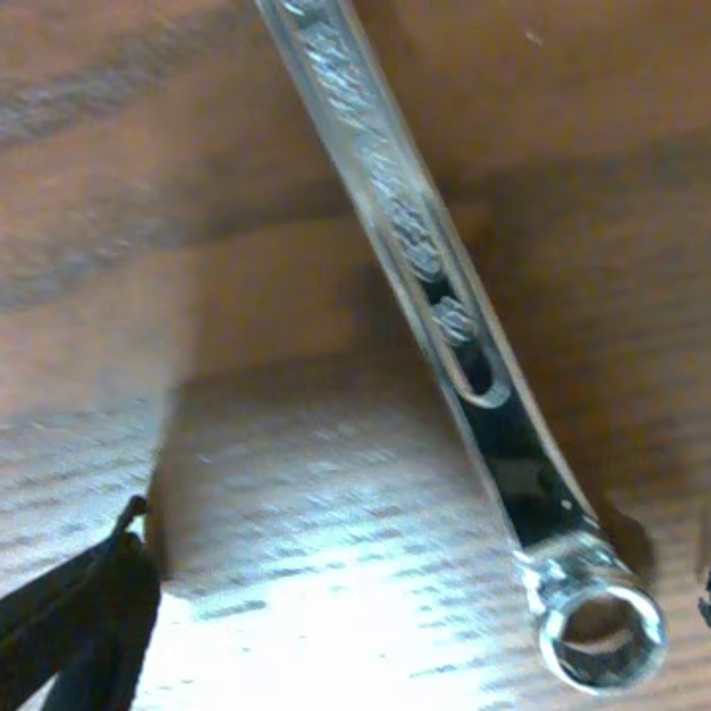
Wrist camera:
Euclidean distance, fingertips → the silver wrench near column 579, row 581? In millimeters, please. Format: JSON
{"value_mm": 22}

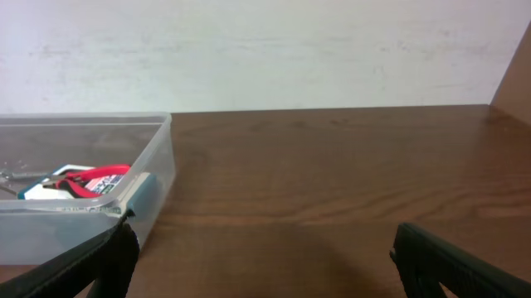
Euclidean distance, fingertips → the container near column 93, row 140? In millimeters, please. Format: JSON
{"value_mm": 404}

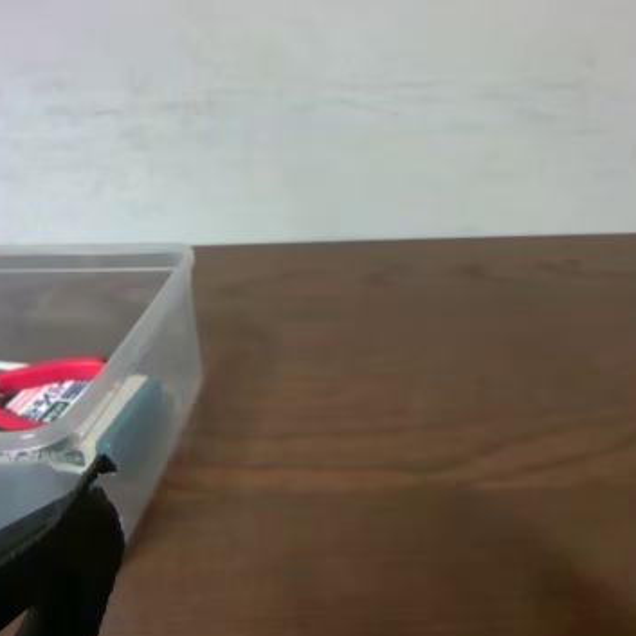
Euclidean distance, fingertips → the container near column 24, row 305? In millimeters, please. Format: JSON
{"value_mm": 404}

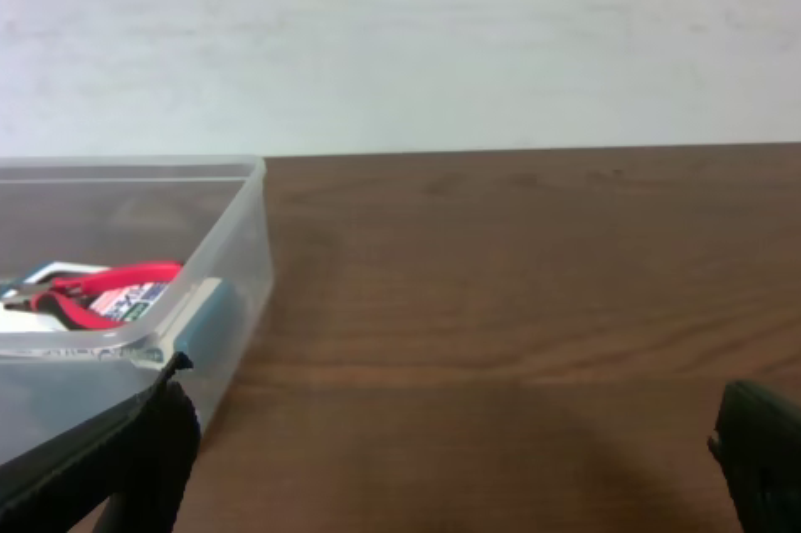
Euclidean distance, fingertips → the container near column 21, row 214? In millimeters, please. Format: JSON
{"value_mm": 448}

